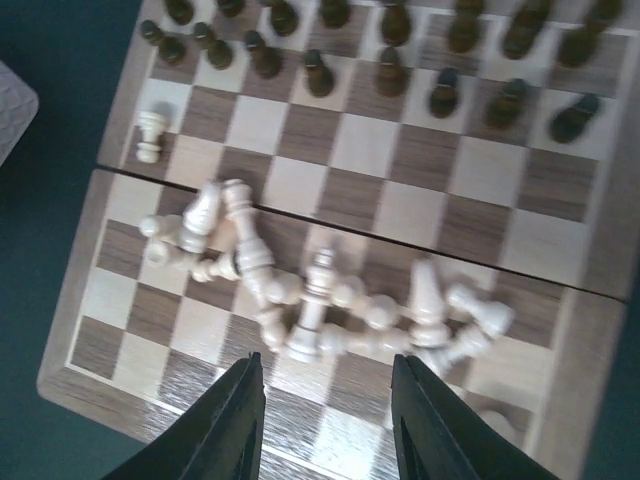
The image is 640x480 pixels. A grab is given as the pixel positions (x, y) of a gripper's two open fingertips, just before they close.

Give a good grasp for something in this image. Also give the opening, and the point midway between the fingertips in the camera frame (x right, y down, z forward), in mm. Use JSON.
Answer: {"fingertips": [[257, 357], [342, 233]], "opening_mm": 77, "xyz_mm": [-8, 28, 198]}

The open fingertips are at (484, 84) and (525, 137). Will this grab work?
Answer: Yes

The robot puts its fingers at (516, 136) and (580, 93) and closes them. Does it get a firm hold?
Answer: No

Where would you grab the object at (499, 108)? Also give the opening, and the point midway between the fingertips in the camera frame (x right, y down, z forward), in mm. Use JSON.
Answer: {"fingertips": [[478, 135], [531, 84]], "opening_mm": 33, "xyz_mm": [87, -61, 180]}

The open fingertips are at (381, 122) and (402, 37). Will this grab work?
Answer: Yes

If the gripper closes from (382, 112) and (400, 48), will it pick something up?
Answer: Yes

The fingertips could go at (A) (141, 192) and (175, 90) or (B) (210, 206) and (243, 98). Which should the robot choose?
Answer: A

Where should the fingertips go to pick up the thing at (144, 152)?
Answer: [[131, 136], [180, 146]]

